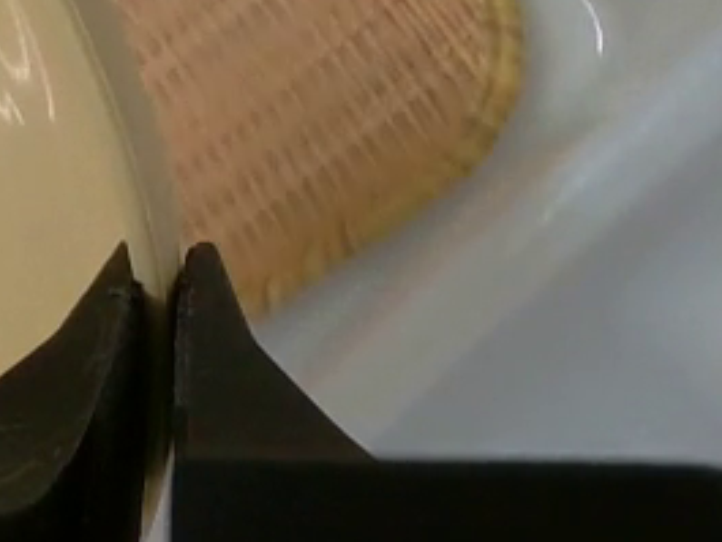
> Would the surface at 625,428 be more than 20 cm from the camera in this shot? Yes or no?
yes
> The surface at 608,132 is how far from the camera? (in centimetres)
35.3 cm
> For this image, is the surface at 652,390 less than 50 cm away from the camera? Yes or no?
yes
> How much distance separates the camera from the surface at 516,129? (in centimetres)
37.2 cm
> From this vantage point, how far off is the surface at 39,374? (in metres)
0.095 m
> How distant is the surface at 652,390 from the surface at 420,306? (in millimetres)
85 mm
